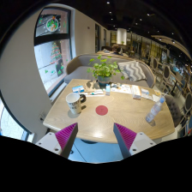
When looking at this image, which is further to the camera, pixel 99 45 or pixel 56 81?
pixel 99 45

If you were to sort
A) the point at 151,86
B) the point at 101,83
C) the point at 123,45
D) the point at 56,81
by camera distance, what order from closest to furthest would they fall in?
the point at 101,83 → the point at 151,86 → the point at 56,81 → the point at 123,45

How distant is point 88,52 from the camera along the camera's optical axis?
2.582 meters

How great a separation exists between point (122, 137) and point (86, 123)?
39.7cm

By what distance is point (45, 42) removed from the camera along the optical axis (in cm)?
75.4

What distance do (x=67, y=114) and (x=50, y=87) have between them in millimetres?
1039

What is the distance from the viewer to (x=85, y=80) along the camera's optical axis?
2.777 ft

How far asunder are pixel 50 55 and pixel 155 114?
1636mm

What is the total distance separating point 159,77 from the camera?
280.2cm

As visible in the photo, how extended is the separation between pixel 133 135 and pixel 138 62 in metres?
1.748

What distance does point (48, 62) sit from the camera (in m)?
1.032

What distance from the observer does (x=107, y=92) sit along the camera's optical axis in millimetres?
648

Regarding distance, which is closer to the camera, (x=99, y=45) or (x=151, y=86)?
(x=151, y=86)

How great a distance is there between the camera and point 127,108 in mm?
551

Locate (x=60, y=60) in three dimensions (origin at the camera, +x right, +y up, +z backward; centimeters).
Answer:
(-78.6, 76.7, -136.5)

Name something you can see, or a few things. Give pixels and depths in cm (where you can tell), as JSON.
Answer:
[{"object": "poster", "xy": [56, 53], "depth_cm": 115.8}, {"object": "clear plastic water bottle", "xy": [154, 110]}, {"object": "mug", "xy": [74, 102], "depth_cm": 42.4}, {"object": "light wooden table", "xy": [111, 122], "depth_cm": 46.6}, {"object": "round red coaster", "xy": [101, 110], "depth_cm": 54.1}, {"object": "potted green plant", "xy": [105, 71], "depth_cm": 64.3}]

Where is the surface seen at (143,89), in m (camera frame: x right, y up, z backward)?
(0.524, 0.067, -0.713)

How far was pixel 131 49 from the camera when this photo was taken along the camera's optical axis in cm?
461.7
